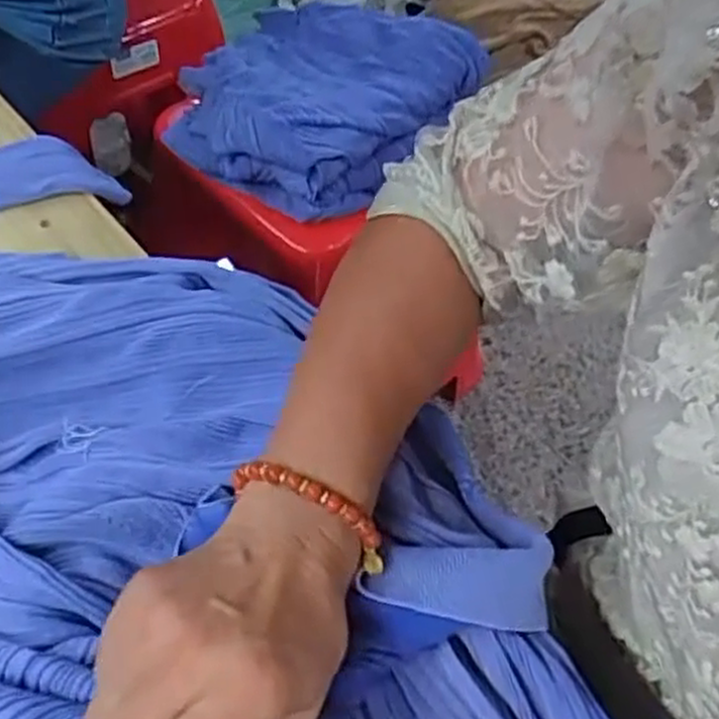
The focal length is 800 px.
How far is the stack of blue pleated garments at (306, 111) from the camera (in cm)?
89.5
